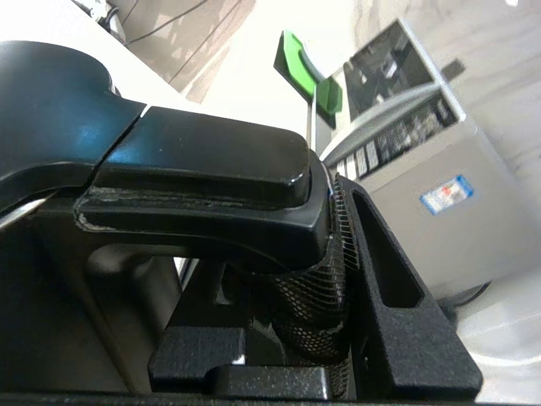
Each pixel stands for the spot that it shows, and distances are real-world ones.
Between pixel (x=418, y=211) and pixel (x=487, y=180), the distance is 103 millimetres.
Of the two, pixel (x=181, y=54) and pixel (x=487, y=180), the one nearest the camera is pixel (x=487, y=180).
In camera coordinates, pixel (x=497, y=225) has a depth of 574 millimetres.
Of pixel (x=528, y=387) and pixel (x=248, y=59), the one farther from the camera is pixel (x=248, y=59).
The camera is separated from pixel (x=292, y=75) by 945 millimetres.
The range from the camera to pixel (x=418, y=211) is 570 millimetres.
